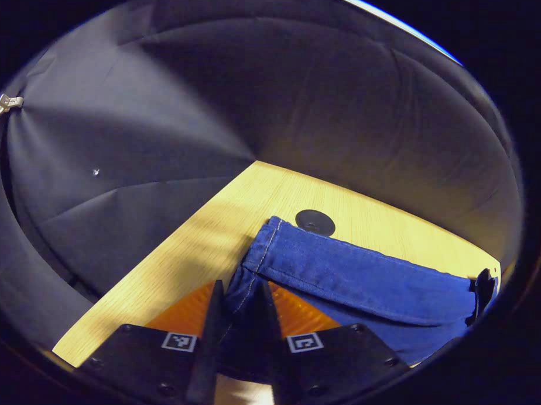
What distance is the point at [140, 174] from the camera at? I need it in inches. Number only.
12.1

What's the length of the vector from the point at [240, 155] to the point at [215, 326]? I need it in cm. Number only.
34.2

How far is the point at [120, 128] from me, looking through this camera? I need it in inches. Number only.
9.2

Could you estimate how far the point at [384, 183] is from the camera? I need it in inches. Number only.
11.7

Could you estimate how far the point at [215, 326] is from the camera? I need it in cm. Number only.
7.8

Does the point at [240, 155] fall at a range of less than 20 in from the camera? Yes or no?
Yes

